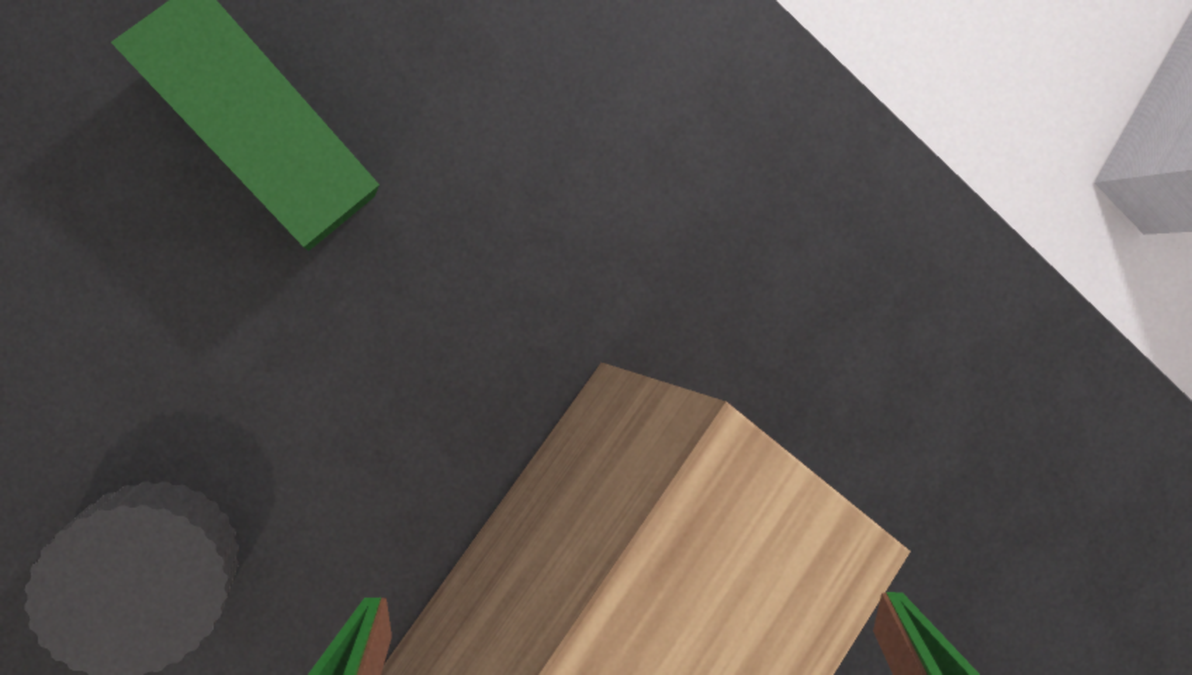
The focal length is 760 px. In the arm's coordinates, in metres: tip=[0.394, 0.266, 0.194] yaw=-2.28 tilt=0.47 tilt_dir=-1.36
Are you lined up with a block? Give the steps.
Block: pixel (657, 553)
Spot straight below the gripper: (509, 470)
Offset right in the image ≈ 0.014 m
Offset up in the image ≈ 0.002 m
Image right, in the arm's axes = (cos(yaw), sin(yaw)) = (cos(-2.28), sin(-2.28)) = (-0.651, -0.759)
Image up, in the arm's axes = (-sin(yaw), cos(yaw)) = (0.759, -0.651)
Move = offset right × image right + offset up × image up = 0.014 × (-0.651, -0.759) + 0.002 × (0.759, -0.651) = (-0.008, -0.012) m
Goal = tip + move = (0.394, 0.266) + (-0.008, -0.012) = (0.386, 0.254) m
Length of the move = √((-0.008)² + (-0.012)²) = 0.014 m
Lined up (within 0.02 m)? 0.014 < 0.02, so yes
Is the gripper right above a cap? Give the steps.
Cap: pixel (134, 580)
Spot straight below the gripper: (509, 470)
Offset right in the image ≈ -0.099 m
Offset up in the image ≈ -0.014 m
Image right, in the arm's axes = (cos(yaw), sin(yaw)) = (cos(-2.28), sin(-2.28)) = (-0.651, -0.759)
Image up, in the arm's axes = (-sin(yaw), cos(yaw)) = (0.759, -0.651)
Move = offset right × image right + offset up × image up = -0.099 × (-0.651, -0.759) + (-0.014) × (0.759, -0.651) = (0.054, 0.084) m
Goal = tip + move = (0.394, 0.266) + (0.054, 0.084) = (0.448, 0.350) m
Length of the move = √(0.054² + 0.084²) = 0.100 m
Lined up (within 0.02 m)? 0.100 ≥ 0.02, so no
